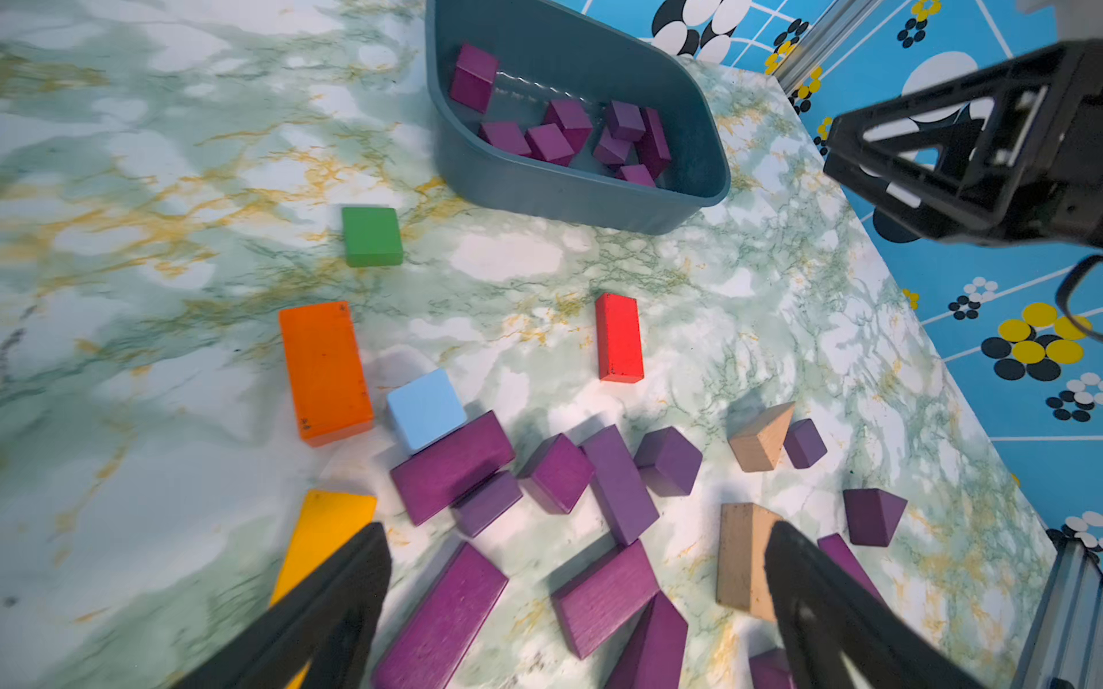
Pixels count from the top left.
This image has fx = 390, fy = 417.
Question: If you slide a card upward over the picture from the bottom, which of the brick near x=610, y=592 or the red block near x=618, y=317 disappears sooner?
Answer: the brick

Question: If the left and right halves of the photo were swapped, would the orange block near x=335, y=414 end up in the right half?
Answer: yes

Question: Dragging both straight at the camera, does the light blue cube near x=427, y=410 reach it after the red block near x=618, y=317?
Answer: no

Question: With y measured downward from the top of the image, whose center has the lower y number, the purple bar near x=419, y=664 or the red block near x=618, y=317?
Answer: the red block

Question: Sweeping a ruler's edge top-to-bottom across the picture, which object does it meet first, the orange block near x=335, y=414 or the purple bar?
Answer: the orange block

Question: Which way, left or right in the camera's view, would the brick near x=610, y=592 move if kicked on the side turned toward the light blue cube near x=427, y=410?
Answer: right

